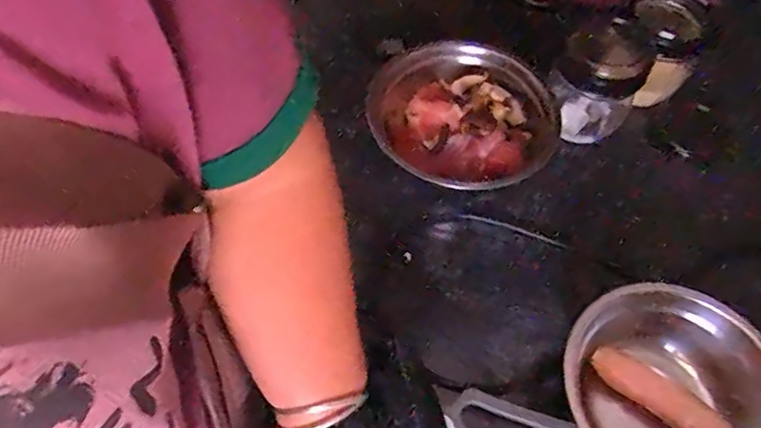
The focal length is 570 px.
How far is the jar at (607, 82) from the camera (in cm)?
51.7
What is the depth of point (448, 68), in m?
0.487
